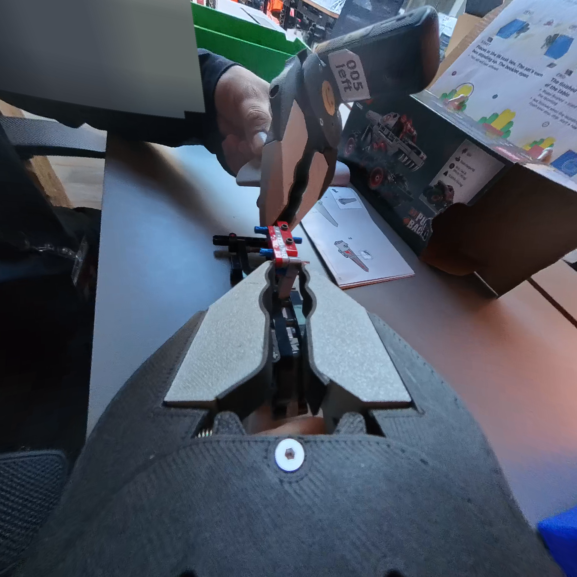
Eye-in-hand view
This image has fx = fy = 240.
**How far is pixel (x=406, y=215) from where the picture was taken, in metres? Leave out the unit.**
0.356

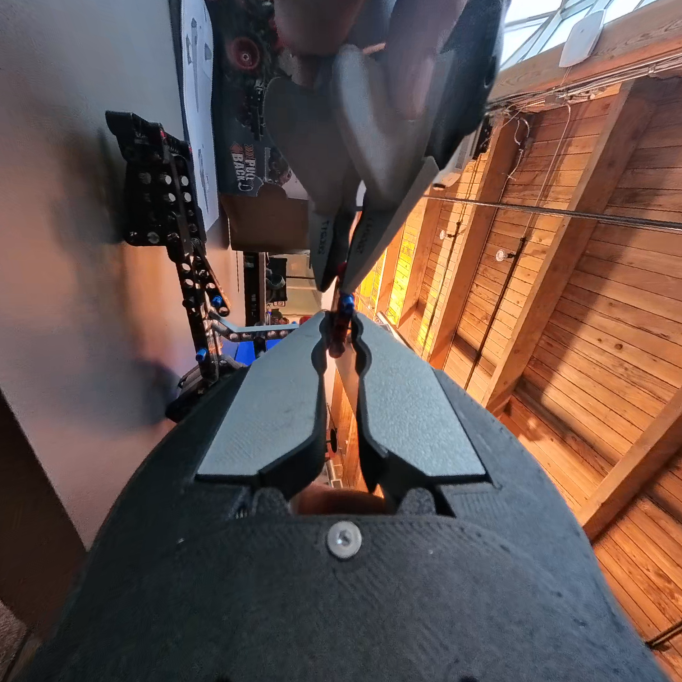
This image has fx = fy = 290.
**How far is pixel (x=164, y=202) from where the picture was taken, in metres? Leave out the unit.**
0.133

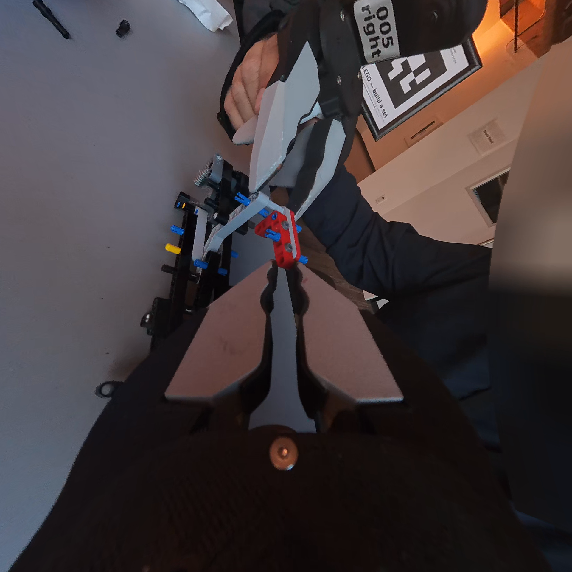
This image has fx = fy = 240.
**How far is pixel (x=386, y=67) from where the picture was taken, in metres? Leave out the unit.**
0.720

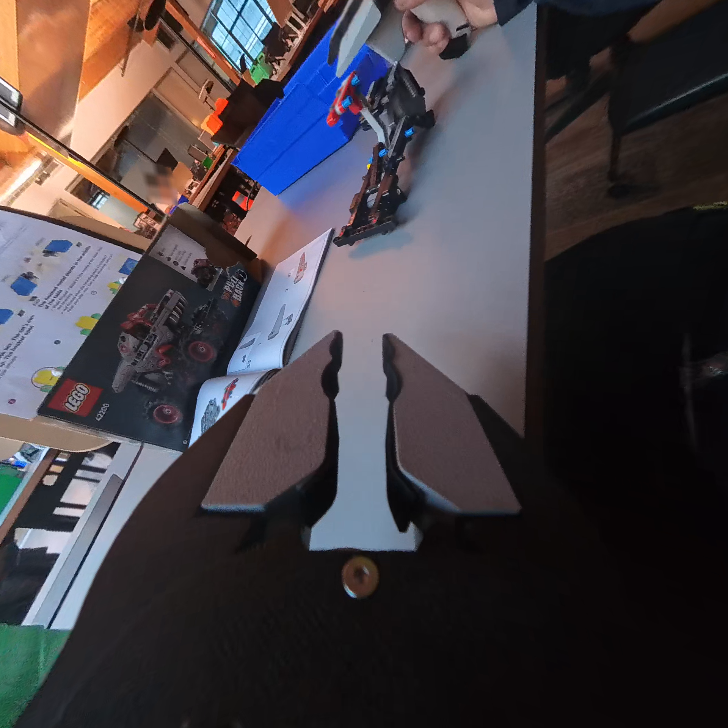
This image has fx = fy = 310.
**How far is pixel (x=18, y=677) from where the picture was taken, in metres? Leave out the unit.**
0.218

